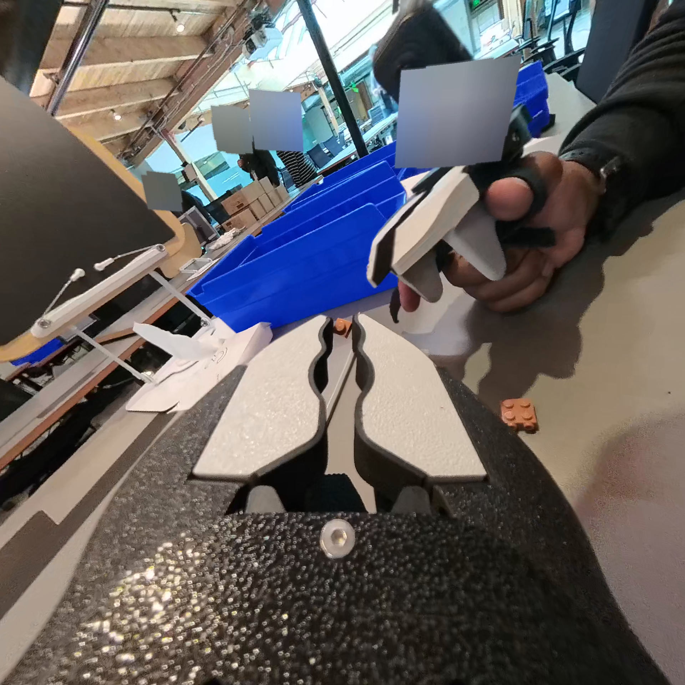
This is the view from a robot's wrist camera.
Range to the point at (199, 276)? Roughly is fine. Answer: 1.73 m
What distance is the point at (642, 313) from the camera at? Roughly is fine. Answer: 0.18 m
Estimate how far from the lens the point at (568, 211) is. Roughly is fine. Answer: 0.19 m
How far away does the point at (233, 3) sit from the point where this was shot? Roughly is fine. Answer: 4.28 m
